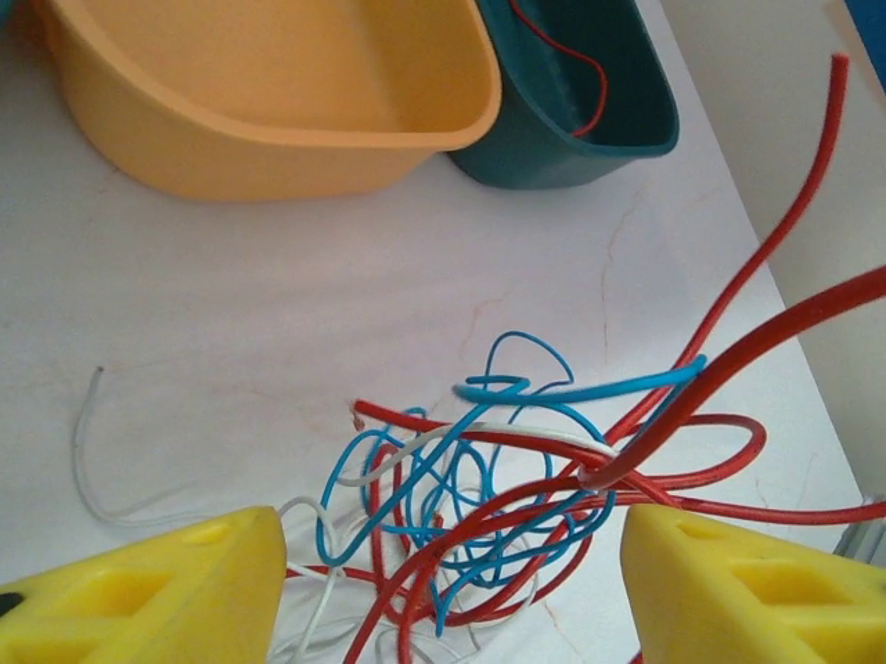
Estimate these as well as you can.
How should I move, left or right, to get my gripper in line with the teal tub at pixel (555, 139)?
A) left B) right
B
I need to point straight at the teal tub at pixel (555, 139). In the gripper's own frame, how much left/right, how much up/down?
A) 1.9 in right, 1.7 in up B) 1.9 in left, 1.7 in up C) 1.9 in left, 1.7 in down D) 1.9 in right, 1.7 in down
A
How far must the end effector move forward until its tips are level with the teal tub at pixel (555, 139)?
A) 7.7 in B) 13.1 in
A
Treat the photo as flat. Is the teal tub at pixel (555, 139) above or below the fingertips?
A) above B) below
A
